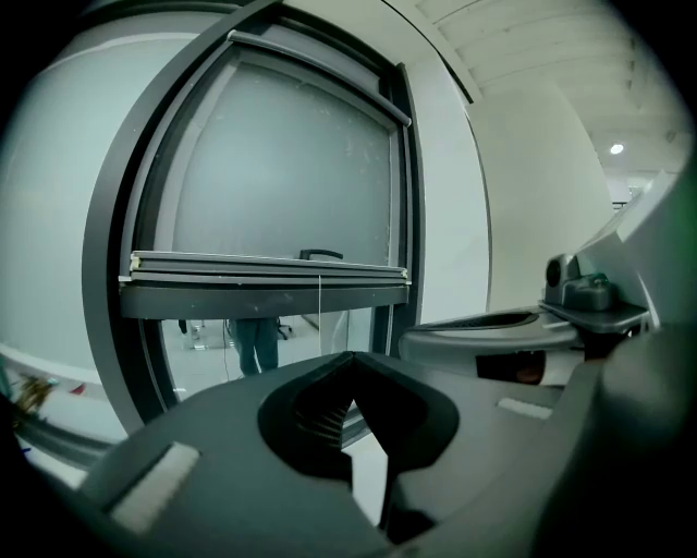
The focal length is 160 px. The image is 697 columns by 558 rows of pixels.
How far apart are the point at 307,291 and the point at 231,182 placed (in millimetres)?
410

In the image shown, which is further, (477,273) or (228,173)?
(477,273)

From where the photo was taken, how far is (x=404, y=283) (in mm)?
688

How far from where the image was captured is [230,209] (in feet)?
1.320

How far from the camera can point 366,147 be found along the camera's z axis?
64.9 centimetres

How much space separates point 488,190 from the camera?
51.3 centimetres

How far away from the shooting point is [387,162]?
719mm

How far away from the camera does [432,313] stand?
0.681m

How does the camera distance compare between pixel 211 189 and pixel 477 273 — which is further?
pixel 477 273

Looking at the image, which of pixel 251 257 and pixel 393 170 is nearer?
pixel 251 257

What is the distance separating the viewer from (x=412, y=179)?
686 mm

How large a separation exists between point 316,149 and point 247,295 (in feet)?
1.850

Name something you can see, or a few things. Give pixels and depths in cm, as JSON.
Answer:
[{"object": "bar", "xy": [267, 268], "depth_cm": 40.8}]

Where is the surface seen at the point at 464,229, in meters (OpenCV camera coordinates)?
(0.474, -0.188, 0.588)

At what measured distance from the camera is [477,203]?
54.1 centimetres

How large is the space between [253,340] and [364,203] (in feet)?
2.107

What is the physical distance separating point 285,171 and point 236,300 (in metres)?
0.433

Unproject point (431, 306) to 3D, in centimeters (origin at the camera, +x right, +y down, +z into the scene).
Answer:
(36.8, 14.4, 68.7)
